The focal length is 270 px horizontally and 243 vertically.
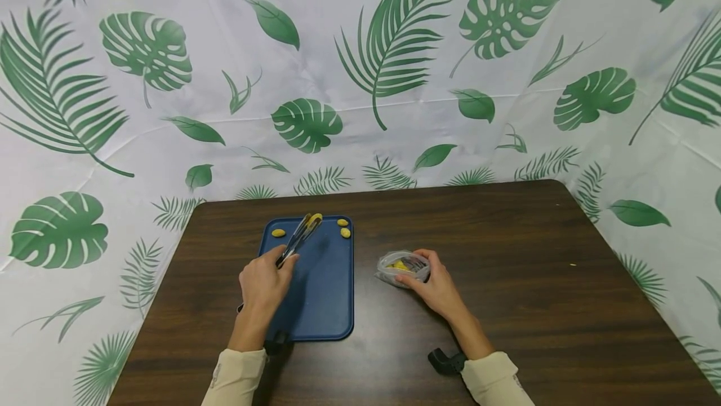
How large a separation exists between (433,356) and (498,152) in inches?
20.70

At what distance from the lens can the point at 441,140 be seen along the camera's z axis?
0.626 meters

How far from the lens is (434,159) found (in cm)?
67.5

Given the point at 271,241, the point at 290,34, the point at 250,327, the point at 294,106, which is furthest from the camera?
the point at 271,241

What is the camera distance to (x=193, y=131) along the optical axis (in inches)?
23.13

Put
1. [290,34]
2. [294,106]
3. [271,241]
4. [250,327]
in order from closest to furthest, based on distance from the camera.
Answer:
[250,327] → [290,34] → [294,106] → [271,241]

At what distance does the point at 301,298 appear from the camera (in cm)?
56.2

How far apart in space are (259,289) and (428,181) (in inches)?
20.22

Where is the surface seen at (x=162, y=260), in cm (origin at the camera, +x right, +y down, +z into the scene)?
(-47.0, 15.3, 65.0)

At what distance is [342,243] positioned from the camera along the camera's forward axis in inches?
25.06

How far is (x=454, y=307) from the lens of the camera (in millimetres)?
471

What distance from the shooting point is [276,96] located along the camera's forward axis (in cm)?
52.7

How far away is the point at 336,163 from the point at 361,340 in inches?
17.16

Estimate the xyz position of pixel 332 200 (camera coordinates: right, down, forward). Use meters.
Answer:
(-0.071, -0.010, 0.759)

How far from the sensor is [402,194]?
0.758 m

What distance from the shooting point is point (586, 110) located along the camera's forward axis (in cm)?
58.8

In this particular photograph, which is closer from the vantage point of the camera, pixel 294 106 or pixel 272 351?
pixel 272 351

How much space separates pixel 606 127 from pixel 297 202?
770 mm

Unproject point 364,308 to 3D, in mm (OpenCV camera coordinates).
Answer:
(14, 235, 544)

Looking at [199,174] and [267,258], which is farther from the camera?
[199,174]

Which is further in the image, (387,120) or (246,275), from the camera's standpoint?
(387,120)

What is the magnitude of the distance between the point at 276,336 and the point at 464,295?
14.85 inches

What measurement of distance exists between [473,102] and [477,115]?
38mm
